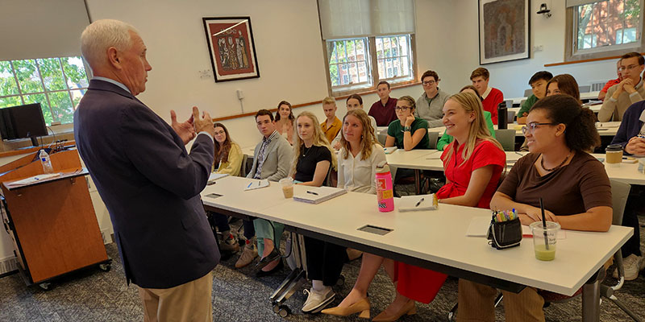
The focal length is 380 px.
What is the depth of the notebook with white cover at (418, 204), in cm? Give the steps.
Edge pixels: (398, 204), (437, 201)
True size ≈ 20.2 cm
Size in the image = sqrt((437 - 398)^2 + (204 - 201)^2) = 39 px
Distance from the camera = focal length * true size / size in the image = 380 * 20.2 / 39 = 196.8 cm
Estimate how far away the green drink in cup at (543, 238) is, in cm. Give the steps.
Edge pixels: (547, 221), (546, 261)
True size ≈ 13.2 cm
Size in the image = sqrt((547 - 546)^2 + (261 - 221)^2) = 40 px
Distance from the camera = focal length * true size / size in the image = 380 * 13.2 / 40 = 125.4 cm
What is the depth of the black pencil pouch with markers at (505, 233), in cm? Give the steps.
Edge pixels: (488, 234), (522, 234)
True size ≈ 12.3 cm
Size in the image = 522 - 488 = 34 px
Distance from the camera = focal length * true size / size in the image = 380 * 12.3 / 34 = 137.5 cm
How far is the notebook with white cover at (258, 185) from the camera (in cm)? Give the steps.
Edge pixels: (246, 186), (269, 182)
True size ≈ 18.8 cm
Size in the image = sqrt((269 - 246)^2 + (186 - 182)^2) = 23 px
Distance from the camera = focal length * true size / size in the image = 380 * 18.8 / 23 = 310.6 cm
